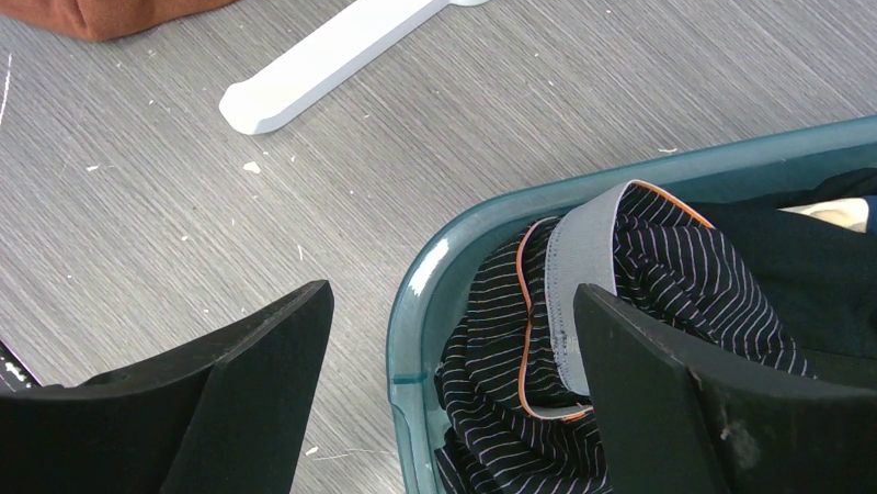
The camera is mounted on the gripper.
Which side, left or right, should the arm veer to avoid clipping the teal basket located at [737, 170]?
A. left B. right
A

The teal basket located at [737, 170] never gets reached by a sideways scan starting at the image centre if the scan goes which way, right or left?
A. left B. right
A

